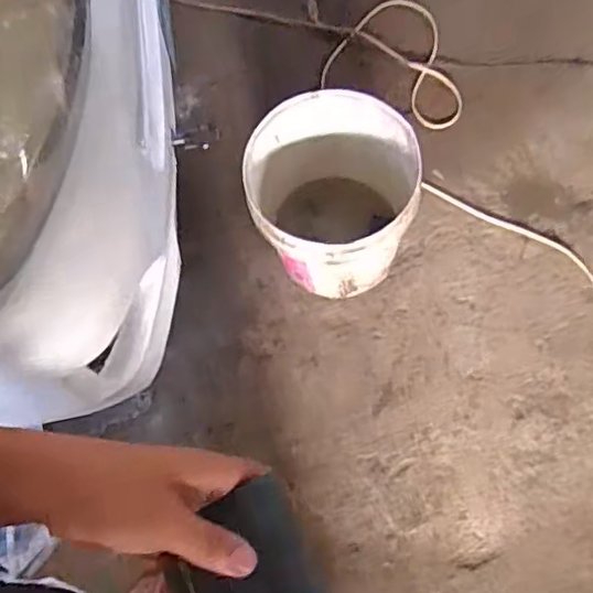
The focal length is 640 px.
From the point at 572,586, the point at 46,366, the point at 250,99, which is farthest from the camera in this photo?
the point at 250,99

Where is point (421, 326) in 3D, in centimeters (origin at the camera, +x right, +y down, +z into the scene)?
(24.9, 6.0, 126.5)

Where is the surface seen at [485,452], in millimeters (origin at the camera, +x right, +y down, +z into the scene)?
(349, 288, 1173)

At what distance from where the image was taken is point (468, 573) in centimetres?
111.2

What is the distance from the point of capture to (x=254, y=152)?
42.35 inches

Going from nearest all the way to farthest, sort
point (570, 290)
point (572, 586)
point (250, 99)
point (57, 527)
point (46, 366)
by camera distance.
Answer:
point (57, 527)
point (46, 366)
point (572, 586)
point (570, 290)
point (250, 99)

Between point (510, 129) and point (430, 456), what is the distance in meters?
0.735

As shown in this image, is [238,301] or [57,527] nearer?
[57,527]

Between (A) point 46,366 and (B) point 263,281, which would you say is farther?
(B) point 263,281

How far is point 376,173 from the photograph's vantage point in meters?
1.298

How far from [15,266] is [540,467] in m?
0.964

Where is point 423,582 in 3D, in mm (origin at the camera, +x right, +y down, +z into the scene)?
(223, 502, 1115)

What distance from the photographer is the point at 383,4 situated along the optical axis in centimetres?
151.3

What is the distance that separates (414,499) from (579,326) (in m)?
0.463

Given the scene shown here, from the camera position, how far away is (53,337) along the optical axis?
68.0cm

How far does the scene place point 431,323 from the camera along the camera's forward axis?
1265mm

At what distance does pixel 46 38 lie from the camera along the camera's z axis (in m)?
0.632

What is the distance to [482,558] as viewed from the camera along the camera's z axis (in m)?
1.121

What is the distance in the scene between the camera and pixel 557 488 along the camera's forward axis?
114.7cm

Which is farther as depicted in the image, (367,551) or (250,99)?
(250,99)

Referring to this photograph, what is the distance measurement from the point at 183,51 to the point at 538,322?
1.019 m

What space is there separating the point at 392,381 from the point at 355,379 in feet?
0.237

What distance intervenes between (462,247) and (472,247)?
0.021 meters
